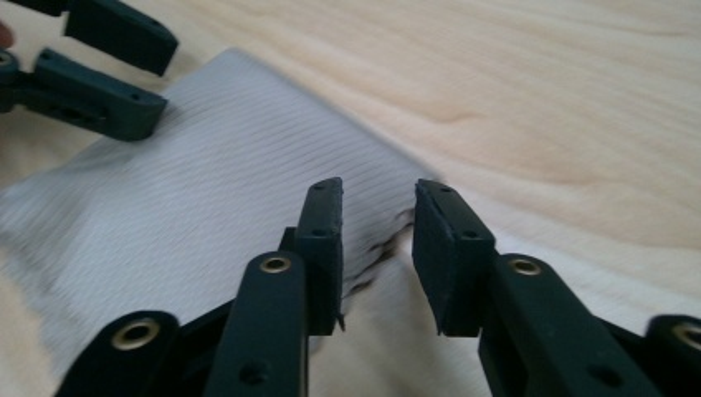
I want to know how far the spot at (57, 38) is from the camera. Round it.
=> 21cm
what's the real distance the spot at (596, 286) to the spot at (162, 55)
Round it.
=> 20cm
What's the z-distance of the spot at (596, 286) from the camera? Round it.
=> 11cm
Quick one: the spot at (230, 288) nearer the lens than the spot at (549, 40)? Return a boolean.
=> True
